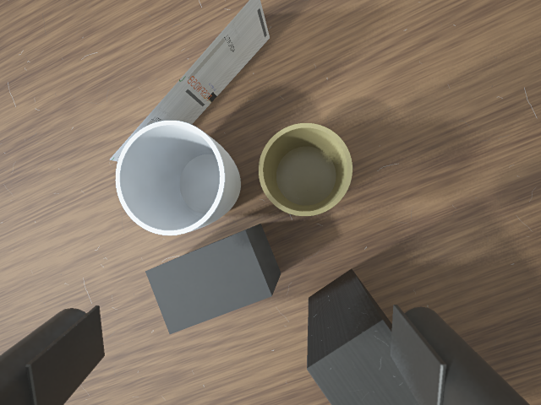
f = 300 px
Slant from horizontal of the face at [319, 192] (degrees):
0
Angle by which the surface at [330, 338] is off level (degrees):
90
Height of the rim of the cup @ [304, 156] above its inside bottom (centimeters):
3.9
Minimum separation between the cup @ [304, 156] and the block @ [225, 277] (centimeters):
1.9
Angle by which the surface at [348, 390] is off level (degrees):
0
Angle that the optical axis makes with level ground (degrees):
82
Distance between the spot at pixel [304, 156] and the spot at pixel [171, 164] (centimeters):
8.5
